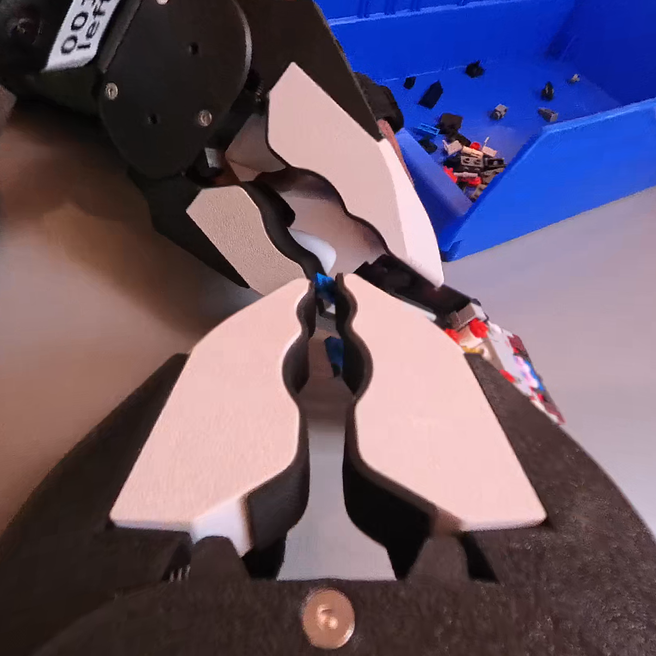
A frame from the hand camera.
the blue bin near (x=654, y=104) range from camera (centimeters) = 20
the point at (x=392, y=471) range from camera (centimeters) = 7
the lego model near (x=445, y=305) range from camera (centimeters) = 19
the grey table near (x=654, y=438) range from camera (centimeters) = 22
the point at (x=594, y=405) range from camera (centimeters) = 23
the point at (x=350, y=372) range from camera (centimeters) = 11
